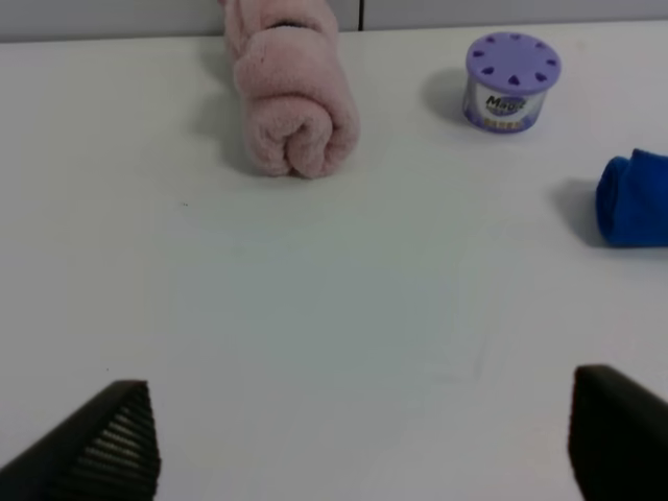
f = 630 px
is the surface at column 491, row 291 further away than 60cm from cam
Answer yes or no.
No.

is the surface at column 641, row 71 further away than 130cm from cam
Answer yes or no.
No.

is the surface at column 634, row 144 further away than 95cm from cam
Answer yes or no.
No.

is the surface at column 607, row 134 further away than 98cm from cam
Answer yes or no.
No.

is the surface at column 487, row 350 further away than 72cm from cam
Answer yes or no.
No.

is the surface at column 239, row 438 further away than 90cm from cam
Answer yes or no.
No.

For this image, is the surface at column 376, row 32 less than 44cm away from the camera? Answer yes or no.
No.

